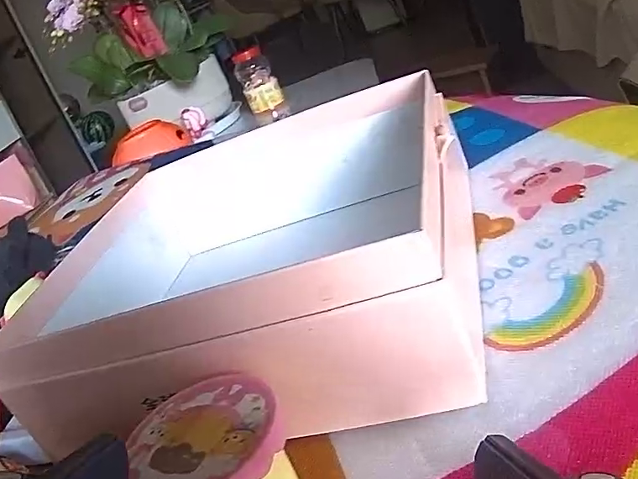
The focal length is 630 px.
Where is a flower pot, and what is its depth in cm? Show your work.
Pixel: (208, 92)
Opposite edges: (131, 128), (227, 80)
Size in pixels = √((227 - 131)² + (128 - 80)²) = 107 px
Actual size ≈ 24.1 cm
Distance = focal length · actual size / size in pixels = 630 · 24.1 / 107 = 141.9 cm
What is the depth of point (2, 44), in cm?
260.8
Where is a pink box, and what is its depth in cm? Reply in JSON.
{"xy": [204, 292], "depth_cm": 19.7}
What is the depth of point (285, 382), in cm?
21.1
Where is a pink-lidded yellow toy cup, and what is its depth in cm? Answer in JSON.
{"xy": [208, 463], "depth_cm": 16.8}
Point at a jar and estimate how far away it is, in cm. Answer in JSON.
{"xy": [255, 76], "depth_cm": 132.3}
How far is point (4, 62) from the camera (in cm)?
260.7
